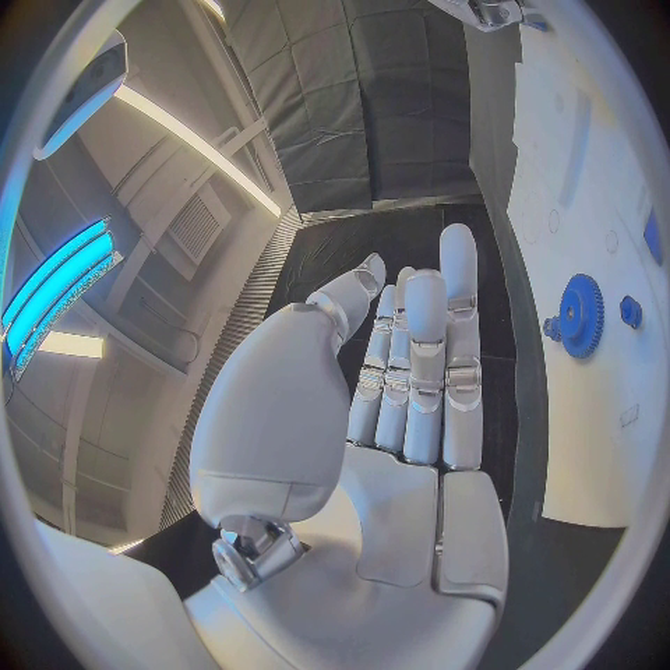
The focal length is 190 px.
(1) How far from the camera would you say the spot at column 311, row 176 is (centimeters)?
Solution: 101.0 cm.
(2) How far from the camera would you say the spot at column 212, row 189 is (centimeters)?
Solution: 133.7 cm.
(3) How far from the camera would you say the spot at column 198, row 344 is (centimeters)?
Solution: 137.2 cm.
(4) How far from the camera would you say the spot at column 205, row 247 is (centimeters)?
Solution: 140.4 cm.
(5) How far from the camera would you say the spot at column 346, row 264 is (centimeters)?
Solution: 98.6 cm.
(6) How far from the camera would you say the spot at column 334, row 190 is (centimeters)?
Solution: 105.0 cm.
